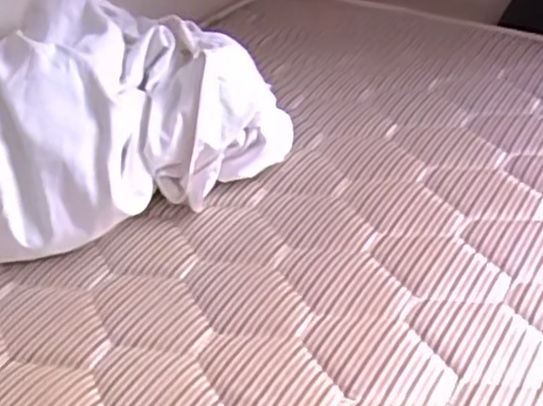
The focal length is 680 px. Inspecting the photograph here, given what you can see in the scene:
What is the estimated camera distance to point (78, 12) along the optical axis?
33.28 inches

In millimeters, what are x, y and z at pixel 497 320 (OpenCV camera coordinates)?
(229, 119, 707)

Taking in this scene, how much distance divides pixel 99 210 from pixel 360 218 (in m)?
0.32

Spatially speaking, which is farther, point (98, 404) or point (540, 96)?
point (540, 96)

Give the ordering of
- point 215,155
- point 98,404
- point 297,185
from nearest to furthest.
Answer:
point 98,404 < point 215,155 < point 297,185

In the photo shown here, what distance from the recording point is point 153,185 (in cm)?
82.0

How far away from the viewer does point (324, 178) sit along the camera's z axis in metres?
0.92

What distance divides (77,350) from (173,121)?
288mm

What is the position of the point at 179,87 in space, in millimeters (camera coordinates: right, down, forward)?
(-114, -143, 835)

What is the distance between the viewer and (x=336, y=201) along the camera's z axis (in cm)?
87.8

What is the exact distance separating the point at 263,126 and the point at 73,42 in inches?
10.11

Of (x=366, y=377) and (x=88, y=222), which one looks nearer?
(x=366, y=377)

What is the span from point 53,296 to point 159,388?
18.5 centimetres

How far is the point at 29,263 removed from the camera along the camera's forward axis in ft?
2.62

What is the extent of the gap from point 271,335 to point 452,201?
296mm

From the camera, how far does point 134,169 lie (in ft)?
2.60

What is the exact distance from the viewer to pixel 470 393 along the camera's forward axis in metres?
0.64

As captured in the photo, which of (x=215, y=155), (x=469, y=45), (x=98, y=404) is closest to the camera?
(x=98, y=404)

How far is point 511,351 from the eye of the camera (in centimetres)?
67.3

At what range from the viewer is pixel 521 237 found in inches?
31.44

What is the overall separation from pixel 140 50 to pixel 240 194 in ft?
0.75

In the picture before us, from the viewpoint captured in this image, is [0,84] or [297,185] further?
[297,185]

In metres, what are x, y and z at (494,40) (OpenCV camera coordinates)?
(0.362, -0.264, 1.130)
